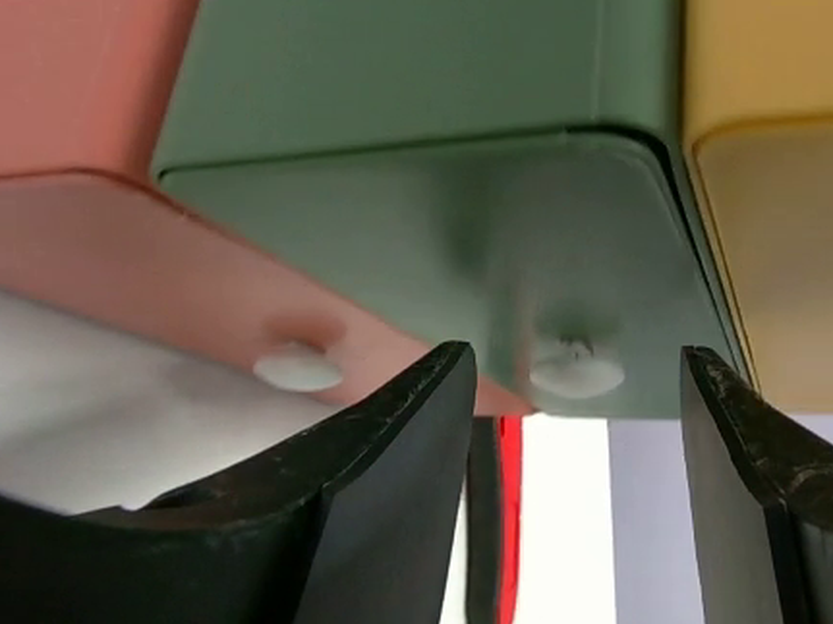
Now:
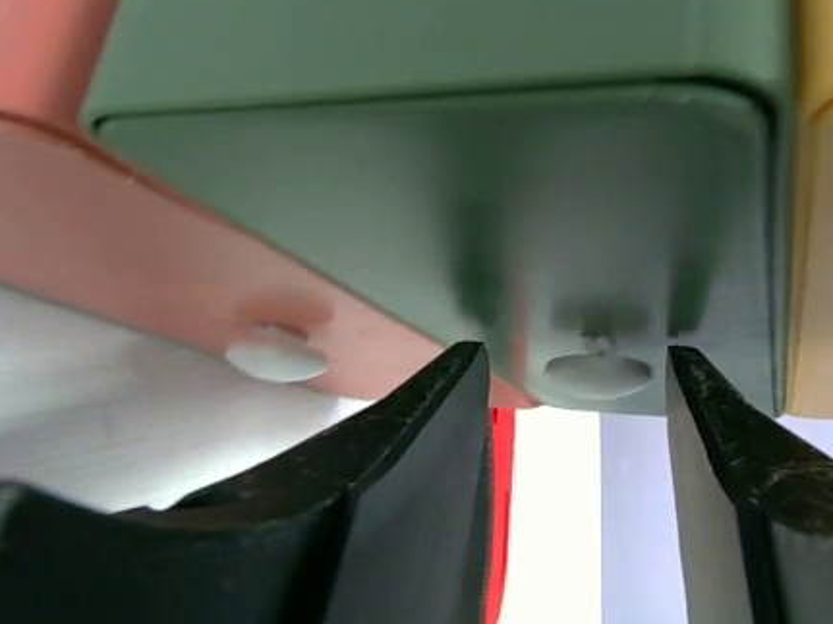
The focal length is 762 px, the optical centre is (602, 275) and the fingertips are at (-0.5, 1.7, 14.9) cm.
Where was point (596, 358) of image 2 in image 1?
[574, 359]
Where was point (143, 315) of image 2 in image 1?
[184, 335]
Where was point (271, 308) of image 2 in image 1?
[293, 325]
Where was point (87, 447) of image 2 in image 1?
[133, 456]
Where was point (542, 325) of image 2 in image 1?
[530, 334]
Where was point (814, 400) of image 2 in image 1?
[783, 394]
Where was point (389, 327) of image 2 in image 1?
[397, 340]
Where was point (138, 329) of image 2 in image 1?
[178, 348]
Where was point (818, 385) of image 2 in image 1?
[781, 379]
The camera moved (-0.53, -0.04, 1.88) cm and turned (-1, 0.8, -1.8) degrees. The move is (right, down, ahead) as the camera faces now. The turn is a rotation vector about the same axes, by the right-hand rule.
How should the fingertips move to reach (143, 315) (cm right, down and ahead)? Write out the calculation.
In image 1: (184, 335)
Lens distortion: small
With the camera's turn undone = (184, 335) rotated by (1, -0.8, 1.8) degrees = (169, 309)
Disparity in x = 169 - 143 = 26 px
Pixels from centre = 169 - 602 = -433 px
Depth = (focal length · move right - pixels from centre · move ahead) / disparity = (762 · (-0.53) - (-433) · 1.88) / 26 = (-403.86 - (-814.04)) / 26 = 410.18 / 26 = 15.8 cm
Right of the camera = (x - centre x) · depth / focal length = (143 - 602) · 15.8 / 762 = -9.5 cm
Down from the camera = (y - centre y) · depth / focal length = (315 - 275) · 15.8 / 762 = 0.8 cm
From the fingertips = (right, down, depth) - fingertips = (-9.5, 0.8, 15.8) - (-0.5, 1.7, 14.9) = (-9.0, -0.9, 0.9) cm
Between the fingers? no
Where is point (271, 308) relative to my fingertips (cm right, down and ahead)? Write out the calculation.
In image 1: (293, 325)
Lens distortion: small
With the camera's turn undone = (293, 325) rotated by (1, -0.8, 1.8) degrees = (280, 302)
Disparity in x = 280 - 271 = 9 px, too small to triangulate
Depth ≈ 14.8 cm
Right of the camera = (x - centre x) · depth / focal length = (271 - 602) · 14.8 / 762 = -6.4 cm
Down from the camera = (y - centre y) · depth / focal length = (308 - 275) · 14.8 / 762 = 0.6 cm
From the fingertips = (right, down, depth) - fingertips = (-6.4, 0.6, 14.8) - (-0.5, 1.7, 14.9) = (-5.9, -1.1, -0.1) cm
Between the fingers? no
